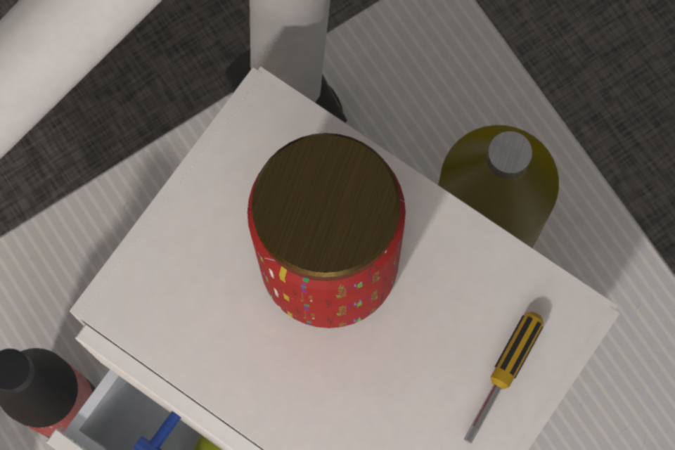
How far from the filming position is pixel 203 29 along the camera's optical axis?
6.922ft

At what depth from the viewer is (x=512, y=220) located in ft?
3.668

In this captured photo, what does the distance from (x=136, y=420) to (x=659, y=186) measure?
1.047m

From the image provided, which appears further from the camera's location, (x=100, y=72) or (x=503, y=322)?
(x=100, y=72)

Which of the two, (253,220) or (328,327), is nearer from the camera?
(253,220)

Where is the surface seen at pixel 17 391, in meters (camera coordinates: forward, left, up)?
(1.125, 0.232, -0.121)

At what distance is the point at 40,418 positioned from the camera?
1.191 metres

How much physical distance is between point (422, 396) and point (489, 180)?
18.8 centimetres

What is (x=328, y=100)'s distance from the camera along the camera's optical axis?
1.276 meters

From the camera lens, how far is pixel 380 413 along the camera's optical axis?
3.199 ft

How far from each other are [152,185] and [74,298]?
0.398ft

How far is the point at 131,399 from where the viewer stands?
1212mm

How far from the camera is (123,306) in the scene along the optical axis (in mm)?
992

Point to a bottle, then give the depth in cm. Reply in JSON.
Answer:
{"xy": [41, 389], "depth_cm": 116.4}

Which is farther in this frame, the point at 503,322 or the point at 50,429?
the point at 50,429

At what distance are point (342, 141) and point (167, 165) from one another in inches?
21.79

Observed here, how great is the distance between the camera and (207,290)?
0.994 meters

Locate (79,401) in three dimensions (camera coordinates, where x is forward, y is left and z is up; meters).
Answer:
(1.239, 0.207, -0.141)
